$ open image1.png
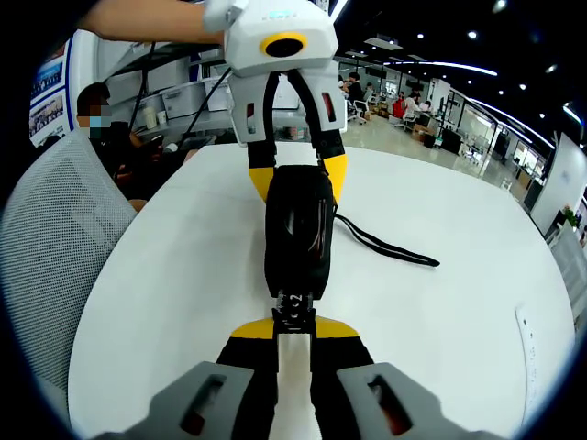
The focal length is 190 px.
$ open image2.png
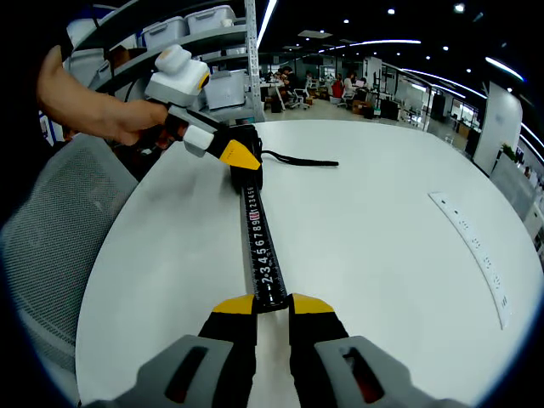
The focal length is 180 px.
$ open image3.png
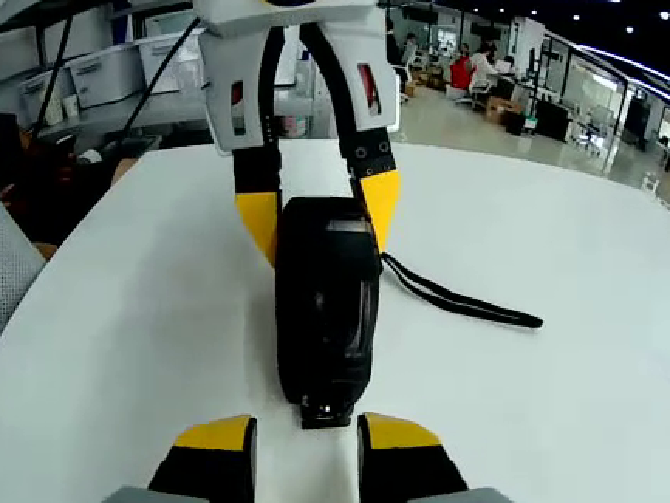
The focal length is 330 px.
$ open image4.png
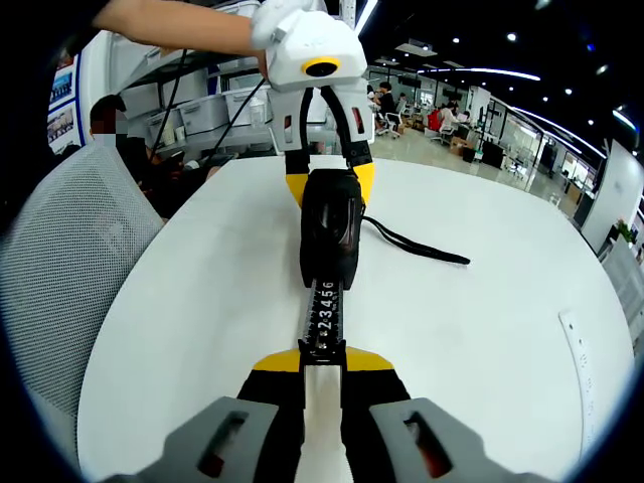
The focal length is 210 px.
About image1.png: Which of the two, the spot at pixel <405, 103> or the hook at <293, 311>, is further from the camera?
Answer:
The spot at pixel <405, 103>.
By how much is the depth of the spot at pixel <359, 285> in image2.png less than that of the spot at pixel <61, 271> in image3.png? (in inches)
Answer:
2.5 inches.
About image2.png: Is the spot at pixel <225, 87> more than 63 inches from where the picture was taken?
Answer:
No.
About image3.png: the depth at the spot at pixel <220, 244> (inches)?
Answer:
10.0 inches.
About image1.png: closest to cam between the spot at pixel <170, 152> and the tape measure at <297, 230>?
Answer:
The tape measure at <297, 230>.
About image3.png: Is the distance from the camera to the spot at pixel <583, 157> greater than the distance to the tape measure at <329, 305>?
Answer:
Yes.
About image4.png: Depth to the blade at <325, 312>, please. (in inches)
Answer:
5.2 inches.
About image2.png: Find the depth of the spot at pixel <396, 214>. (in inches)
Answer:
8.3 inches.
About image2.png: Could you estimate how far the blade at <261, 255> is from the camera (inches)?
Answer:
5.5 inches.
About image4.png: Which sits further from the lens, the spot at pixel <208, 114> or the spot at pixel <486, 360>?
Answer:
The spot at pixel <208, 114>.
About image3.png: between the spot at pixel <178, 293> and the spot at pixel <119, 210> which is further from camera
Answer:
The spot at pixel <119, 210>.
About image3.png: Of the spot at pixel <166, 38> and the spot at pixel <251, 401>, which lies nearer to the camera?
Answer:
The spot at pixel <251, 401>.
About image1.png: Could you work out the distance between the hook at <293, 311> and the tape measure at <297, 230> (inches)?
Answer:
1.9 inches.
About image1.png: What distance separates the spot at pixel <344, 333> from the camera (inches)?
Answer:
3.2 inches.
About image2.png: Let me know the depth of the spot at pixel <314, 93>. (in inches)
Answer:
181.2 inches.
